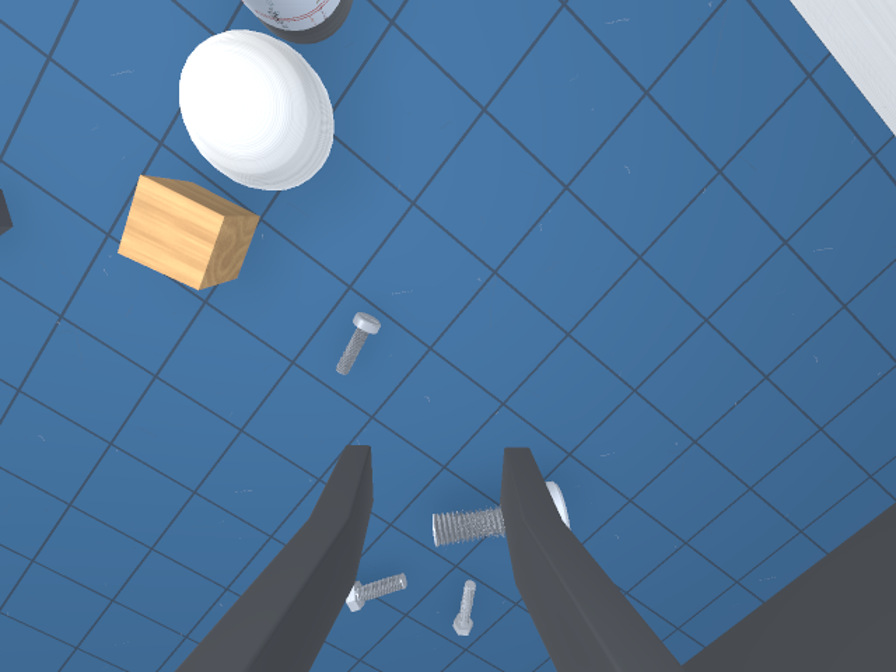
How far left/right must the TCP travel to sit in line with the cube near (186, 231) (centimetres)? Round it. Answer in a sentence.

Relative to the jaws, the side-to-side position of the cube near (186, 231) is 11 cm left.

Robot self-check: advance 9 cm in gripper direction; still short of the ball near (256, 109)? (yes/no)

no

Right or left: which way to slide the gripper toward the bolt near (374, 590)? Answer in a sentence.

In this image, the bolt near (374, 590) sits on the gripper's left.

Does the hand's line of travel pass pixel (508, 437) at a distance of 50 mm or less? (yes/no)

no

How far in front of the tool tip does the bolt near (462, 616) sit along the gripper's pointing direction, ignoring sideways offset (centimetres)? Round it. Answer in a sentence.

The bolt near (462, 616) lies ahead of the gripper tips, along the gripper axis, by 10 cm.

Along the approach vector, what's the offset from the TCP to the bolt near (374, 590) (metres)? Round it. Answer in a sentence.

The fingertips would draw even with the bolt near (374, 590) after a forward move of 0.10 m.

